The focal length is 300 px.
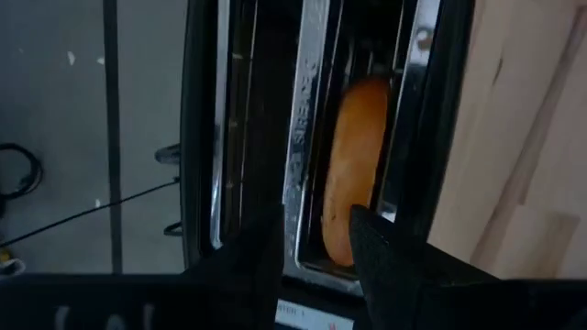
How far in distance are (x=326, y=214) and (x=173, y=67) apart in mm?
1111

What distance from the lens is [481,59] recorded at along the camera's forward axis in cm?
23.1

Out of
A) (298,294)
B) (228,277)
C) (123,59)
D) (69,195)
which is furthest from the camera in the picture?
(69,195)

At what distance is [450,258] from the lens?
0.066 m

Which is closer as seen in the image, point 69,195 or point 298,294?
point 298,294

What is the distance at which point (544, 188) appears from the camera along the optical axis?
0.782ft

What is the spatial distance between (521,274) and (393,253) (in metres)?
0.264

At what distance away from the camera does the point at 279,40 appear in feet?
0.389

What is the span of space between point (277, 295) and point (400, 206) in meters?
0.057

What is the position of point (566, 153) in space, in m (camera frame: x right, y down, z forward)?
(0.212, -0.011, 0.230)

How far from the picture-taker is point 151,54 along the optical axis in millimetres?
1065

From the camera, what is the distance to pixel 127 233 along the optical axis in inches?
49.85

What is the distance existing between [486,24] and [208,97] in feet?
0.734

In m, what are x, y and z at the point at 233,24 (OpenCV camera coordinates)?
(-0.025, -0.057, 0.118)

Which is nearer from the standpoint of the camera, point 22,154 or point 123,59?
point 123,59

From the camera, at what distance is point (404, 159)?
110 mm

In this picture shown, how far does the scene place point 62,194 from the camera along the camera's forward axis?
1.323 m
